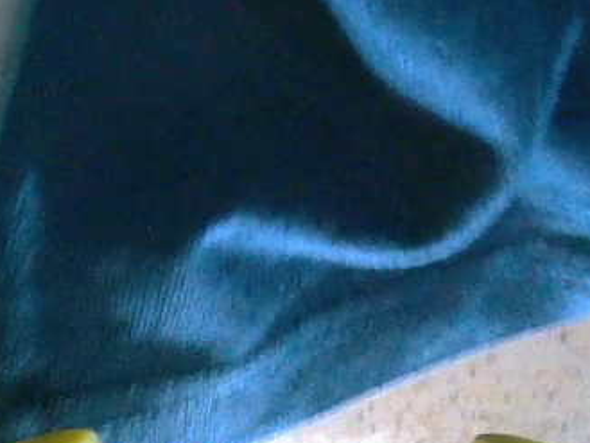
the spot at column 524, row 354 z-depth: 6 in
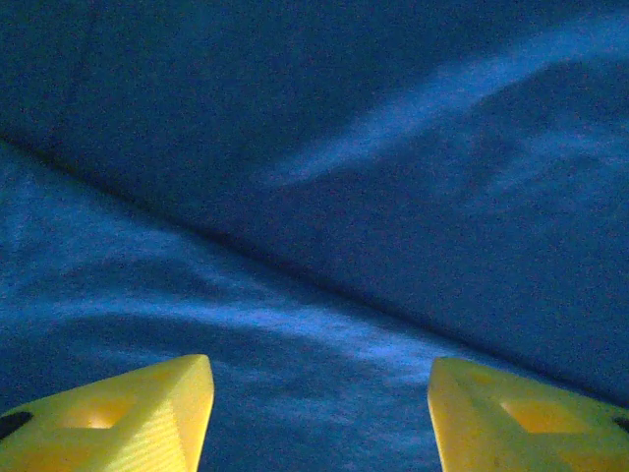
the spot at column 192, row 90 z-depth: 5 in
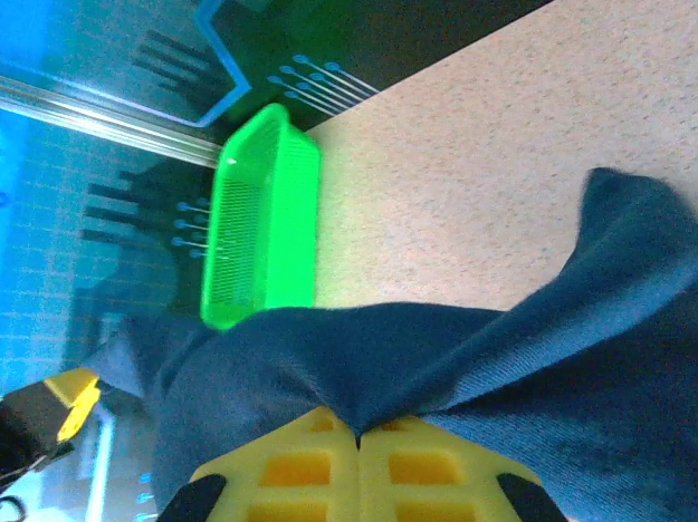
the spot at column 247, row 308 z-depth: 32 in
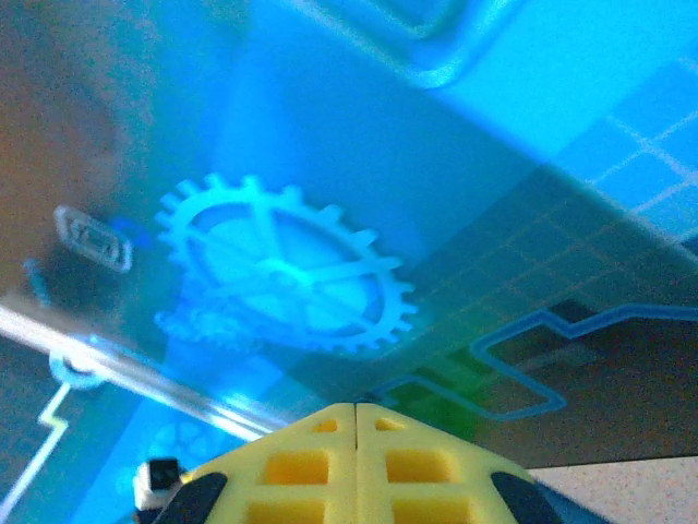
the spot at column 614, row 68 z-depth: 8 in
